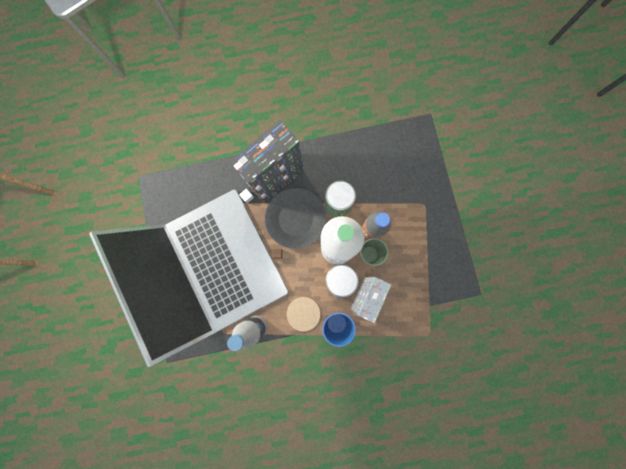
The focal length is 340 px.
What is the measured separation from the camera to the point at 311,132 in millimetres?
1818

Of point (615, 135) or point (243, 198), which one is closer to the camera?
point (243, 198)

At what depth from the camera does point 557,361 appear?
1.632 metres

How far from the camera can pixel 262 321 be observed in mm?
853

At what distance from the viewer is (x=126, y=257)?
78.8 centimetres

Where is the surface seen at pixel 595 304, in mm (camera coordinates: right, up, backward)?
(1391, -345, -1663)

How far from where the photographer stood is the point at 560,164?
1.761 metres

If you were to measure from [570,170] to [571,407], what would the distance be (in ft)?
3.857

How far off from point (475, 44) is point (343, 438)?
2178 mm

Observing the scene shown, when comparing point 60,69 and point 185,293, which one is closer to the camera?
point 185,293

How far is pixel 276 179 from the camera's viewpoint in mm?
850

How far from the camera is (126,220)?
70.02 inches

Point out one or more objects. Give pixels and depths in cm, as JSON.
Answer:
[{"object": "plate", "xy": [295, 218], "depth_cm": 93.0}, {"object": "can", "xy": [342, 281], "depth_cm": 87.3}, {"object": "cup", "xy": [339, 329], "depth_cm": 88.7}, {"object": "coaster", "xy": [303, 313], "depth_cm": 89.5}]

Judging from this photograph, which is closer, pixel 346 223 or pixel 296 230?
pixel 346 223

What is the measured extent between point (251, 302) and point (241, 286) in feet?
0.169

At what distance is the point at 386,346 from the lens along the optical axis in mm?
1660

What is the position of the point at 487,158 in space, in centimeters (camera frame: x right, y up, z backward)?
(92.1, 40.2, -177.5)

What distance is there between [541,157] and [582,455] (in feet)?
4.759
